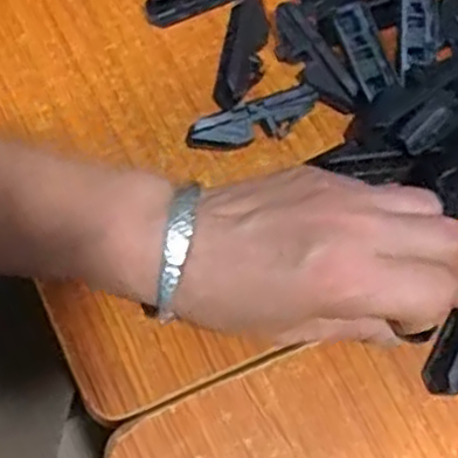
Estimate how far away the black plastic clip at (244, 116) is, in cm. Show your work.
Endpoints: (186, 143), (319, 100)
True size ≈ 7.5 cm
Apparent size = √((319 - 186)² + (143 - 100)²) = 140 px
Focal length ≈ 790 px
Distance from the camera = focal length × true size / apparent size = 790 × 7.5 / 140 = 42.3 cm
